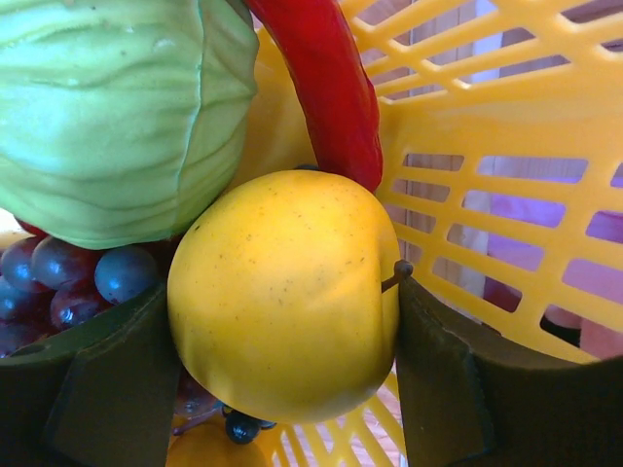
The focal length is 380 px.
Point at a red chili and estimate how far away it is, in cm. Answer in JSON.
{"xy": [310, 31], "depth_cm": 9.9}
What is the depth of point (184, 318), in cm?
10.4
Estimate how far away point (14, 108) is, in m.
0.077
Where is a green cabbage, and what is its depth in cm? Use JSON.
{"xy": [127, 94], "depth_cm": 8.1}
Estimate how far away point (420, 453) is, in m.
0.102
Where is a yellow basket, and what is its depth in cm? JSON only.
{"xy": [500, 91], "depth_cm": 13.0}
